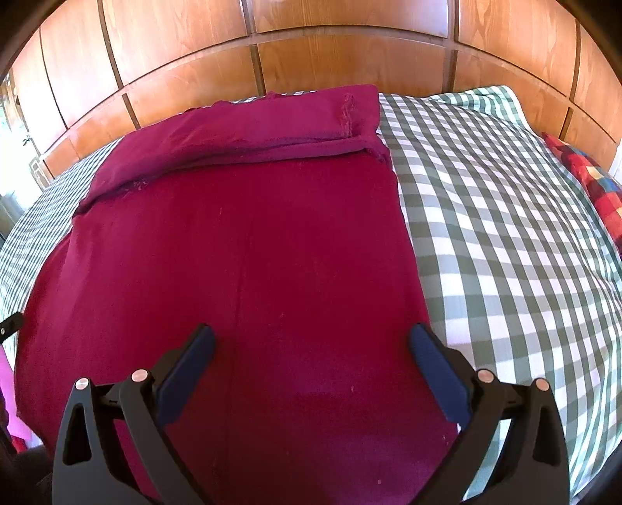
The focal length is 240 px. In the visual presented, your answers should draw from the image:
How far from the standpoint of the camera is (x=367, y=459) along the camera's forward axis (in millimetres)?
78

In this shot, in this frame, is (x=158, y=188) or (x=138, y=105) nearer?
(x=158, y=188)

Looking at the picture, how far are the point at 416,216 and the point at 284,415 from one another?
15.4 cm

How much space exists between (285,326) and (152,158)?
236 millimetres

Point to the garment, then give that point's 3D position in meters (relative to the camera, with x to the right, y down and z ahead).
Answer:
[253, 272], at (-0.034, 0.008, 0.140)

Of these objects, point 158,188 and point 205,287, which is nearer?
point 205,287

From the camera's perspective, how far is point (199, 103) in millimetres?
431

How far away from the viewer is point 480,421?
1.69 inches

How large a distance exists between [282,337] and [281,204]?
9.5cm

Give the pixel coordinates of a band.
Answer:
[253, 132]

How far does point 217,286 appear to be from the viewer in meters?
0.137

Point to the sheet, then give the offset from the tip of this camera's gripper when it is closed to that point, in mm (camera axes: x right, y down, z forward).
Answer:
(505, 233), offset (163, -58, 20)

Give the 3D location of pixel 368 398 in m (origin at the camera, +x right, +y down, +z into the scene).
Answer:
(0.027, 0.065, 0.095)

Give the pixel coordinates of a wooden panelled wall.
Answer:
(311, 47)

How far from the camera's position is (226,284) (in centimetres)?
13.7

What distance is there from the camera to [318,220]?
0.518 ft

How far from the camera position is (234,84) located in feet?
1.307

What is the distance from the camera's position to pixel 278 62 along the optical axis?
14.02 inches

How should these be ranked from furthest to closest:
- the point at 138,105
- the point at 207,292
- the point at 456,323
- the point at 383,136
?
the point at 138,105 → the point at 383,136 → the point at 207,292 → the point at 456,323

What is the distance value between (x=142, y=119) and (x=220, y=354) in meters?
0.688

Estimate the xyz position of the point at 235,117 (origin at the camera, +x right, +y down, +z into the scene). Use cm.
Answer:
(-8.5, -16.1, 22.8)
